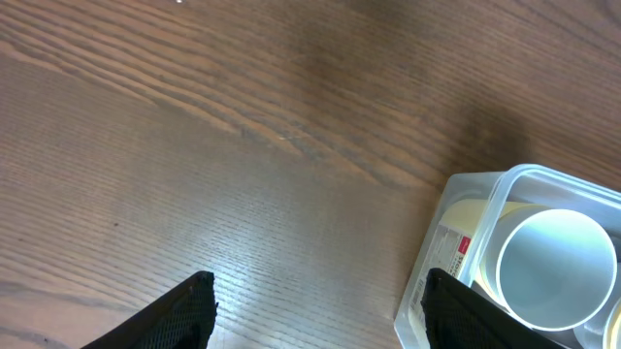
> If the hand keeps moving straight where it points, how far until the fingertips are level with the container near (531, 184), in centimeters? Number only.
12
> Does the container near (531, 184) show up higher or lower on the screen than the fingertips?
Higher.
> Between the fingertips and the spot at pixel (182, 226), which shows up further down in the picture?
The fingertips.
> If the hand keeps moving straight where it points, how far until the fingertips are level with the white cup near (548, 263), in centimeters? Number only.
11
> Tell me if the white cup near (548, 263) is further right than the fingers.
Yes.
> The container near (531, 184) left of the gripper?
No.
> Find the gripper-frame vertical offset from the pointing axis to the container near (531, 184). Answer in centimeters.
down by 3
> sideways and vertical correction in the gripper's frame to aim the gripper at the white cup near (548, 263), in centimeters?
right by 17, down by 9
